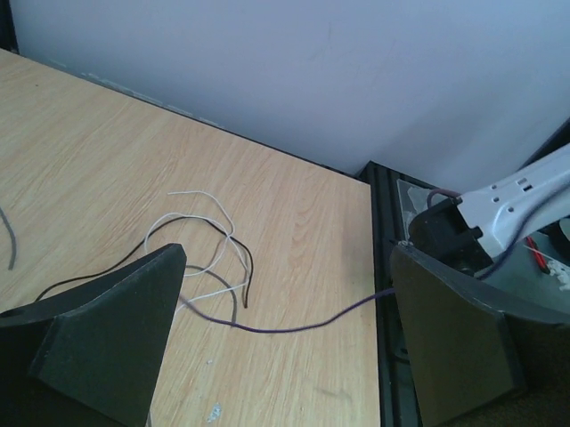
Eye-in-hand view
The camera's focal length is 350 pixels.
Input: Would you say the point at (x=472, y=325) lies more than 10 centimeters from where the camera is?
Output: no
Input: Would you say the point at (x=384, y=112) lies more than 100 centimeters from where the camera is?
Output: no
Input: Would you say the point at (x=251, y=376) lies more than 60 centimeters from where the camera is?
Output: no
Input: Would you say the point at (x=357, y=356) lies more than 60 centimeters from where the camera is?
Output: no
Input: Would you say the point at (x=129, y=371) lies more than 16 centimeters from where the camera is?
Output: no
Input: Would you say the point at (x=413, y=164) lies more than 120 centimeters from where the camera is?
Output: no
